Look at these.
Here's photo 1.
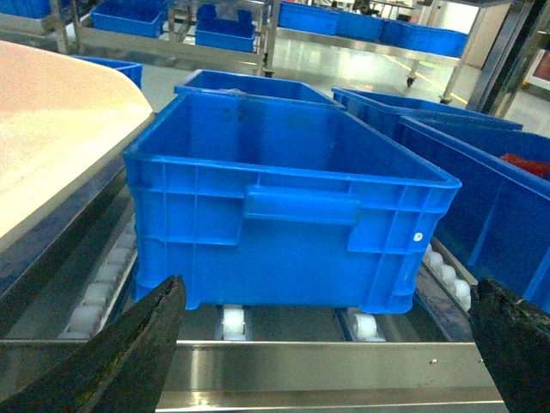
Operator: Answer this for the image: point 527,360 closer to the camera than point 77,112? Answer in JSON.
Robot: {"value": true}
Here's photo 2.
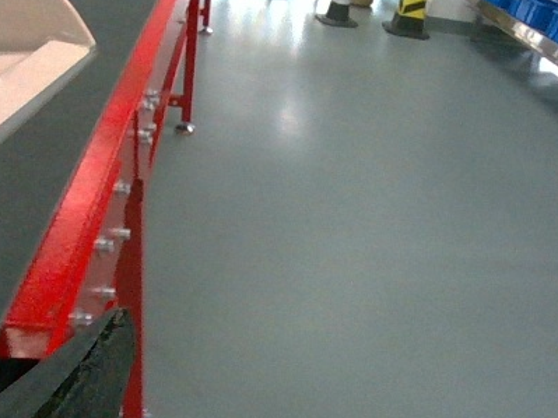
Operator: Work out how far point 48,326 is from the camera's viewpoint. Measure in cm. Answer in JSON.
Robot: {"value_cm": 37.3}
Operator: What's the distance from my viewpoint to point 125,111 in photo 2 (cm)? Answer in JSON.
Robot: {"value_cm": 66.6}
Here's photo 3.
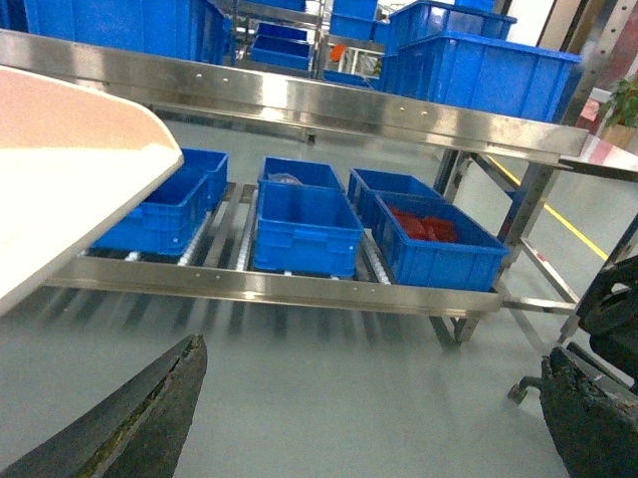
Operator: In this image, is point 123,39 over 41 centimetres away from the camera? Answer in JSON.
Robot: {"value": true}
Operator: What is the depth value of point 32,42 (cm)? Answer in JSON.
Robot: {"value_cm": 83.0}
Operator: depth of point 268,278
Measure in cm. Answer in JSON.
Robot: {"value_cm": 116.7}
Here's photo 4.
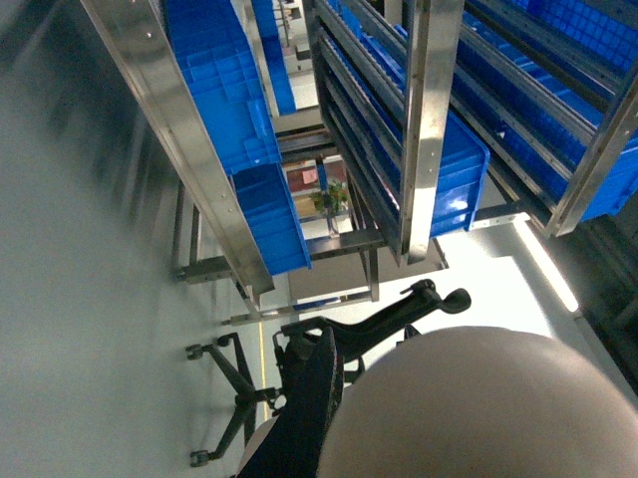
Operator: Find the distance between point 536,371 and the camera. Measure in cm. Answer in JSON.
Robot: {"value_cm": 6.8}
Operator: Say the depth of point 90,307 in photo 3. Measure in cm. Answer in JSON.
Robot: {"value_cm": 149.3}
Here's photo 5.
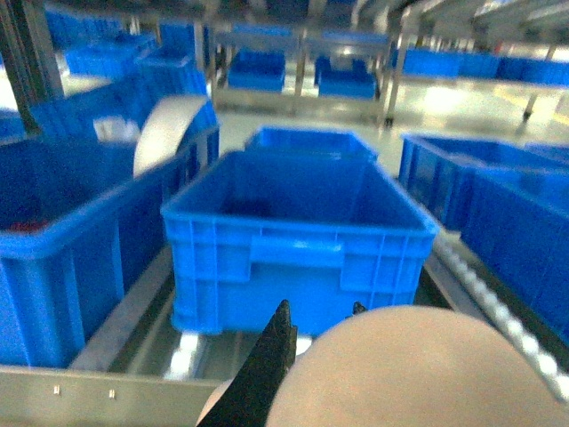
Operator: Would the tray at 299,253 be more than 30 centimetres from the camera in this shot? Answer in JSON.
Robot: {"value": true}
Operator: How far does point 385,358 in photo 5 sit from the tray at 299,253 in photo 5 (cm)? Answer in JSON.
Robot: {"value_cm": 29.7}
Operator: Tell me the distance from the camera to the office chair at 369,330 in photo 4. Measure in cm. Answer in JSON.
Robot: {"value_cm": 163.9}
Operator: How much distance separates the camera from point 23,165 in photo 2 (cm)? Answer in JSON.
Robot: {"value_cm": 53.8}
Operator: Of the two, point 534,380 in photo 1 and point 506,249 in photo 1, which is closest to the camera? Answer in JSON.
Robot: {"value": "point 534,380 in photo 1"}
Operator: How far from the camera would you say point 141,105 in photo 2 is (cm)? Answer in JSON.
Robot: {"value_cm": 70.1}
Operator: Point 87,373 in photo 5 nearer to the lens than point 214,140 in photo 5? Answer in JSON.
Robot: {"value": true}
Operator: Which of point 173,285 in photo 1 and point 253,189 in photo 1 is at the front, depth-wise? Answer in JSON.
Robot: {"value": "point 173,285 in photo 1"}
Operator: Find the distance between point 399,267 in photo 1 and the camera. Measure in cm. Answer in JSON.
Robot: {"value_cm": 37.6}
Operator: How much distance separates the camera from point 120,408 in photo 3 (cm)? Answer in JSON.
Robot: {"value_cm": 7.5}
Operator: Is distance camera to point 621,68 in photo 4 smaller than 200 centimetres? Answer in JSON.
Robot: {"value": true}
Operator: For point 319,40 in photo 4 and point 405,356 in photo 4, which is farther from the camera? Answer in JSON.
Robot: {"value": "point 319,40 in photo 4"}
